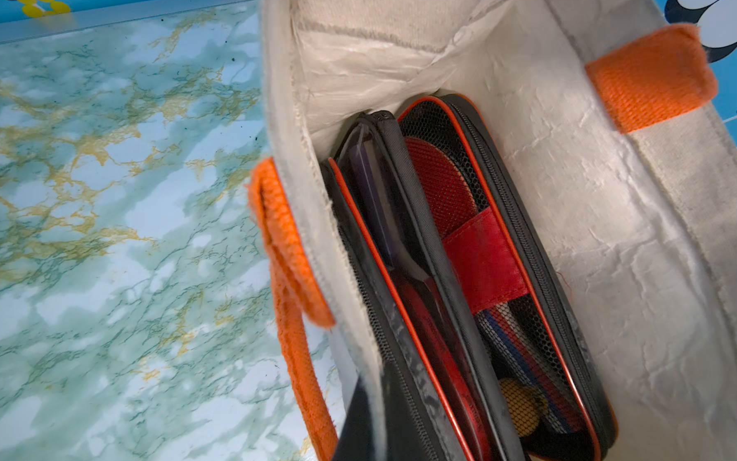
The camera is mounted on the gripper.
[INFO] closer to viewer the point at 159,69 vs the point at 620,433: The point at 620,433
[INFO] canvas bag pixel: 606,245
